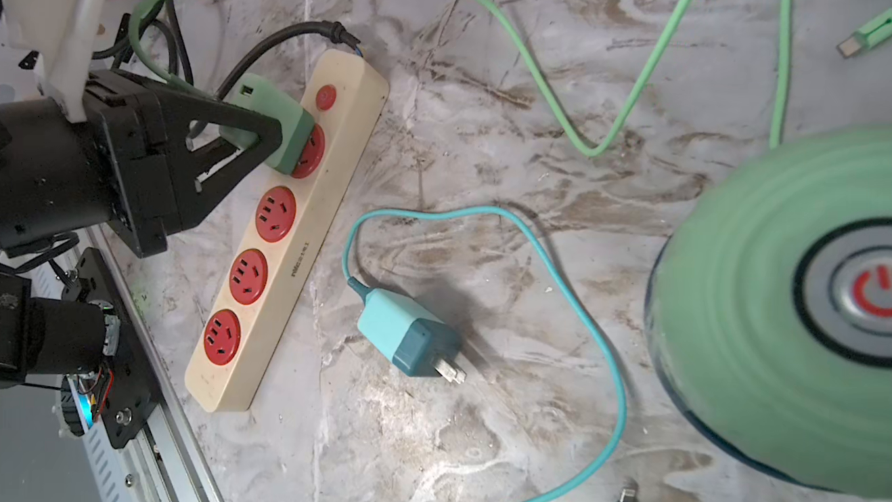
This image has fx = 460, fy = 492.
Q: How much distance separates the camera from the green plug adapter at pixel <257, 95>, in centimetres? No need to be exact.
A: About 29 cm.
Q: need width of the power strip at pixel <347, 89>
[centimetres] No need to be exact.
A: About 5 cm.
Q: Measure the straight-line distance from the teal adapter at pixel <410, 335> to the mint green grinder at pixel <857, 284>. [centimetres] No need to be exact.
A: About 16 cm.
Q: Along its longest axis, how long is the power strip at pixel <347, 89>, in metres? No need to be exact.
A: About 0.25 m.
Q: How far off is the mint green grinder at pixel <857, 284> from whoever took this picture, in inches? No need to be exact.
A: About 4 in.
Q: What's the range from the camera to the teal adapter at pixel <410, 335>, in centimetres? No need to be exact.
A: About 23 cm.
